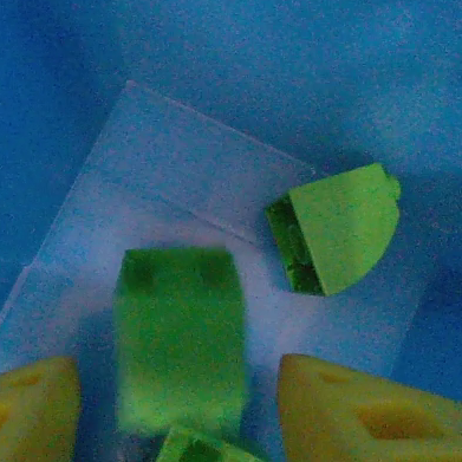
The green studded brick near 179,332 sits 0.096 metres from the camera.
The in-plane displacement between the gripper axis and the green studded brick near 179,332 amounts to 0.000 metres to the right and 0.006 metres up.
